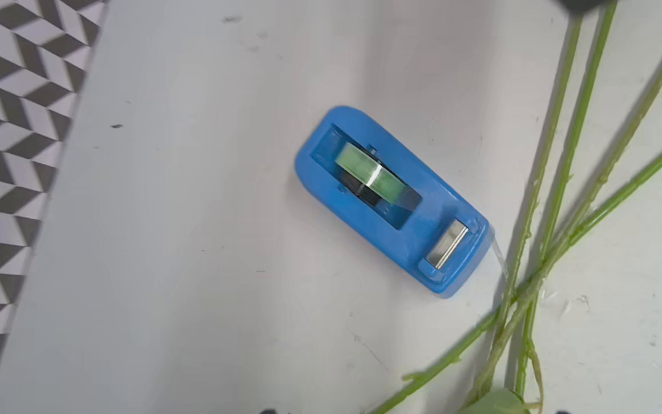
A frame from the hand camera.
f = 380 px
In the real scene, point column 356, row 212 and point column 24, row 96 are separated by 12.7 inches, point to point.
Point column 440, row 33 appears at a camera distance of 9.3 inches.
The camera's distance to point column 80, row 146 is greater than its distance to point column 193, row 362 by 3.5 inches.
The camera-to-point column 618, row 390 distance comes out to 6.8 inches.
